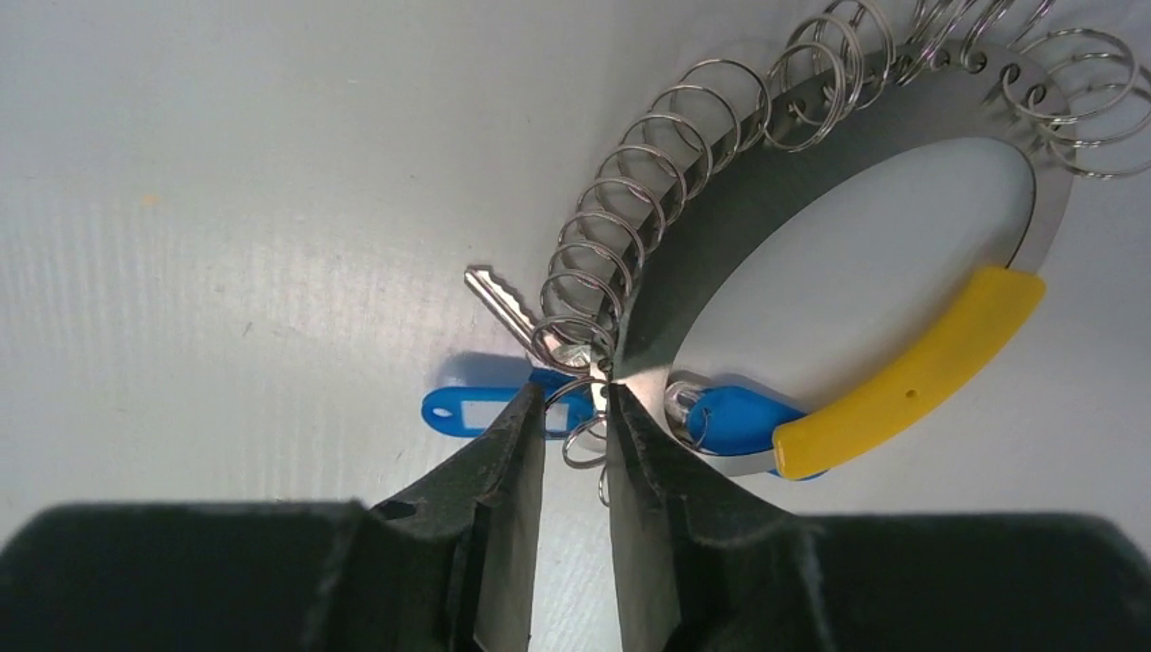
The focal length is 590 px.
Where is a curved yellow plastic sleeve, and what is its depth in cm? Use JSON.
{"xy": [832, 435], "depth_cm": 16.3}
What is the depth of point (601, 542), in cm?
19.4
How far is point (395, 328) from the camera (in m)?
0.164
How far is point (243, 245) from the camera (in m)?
0.155
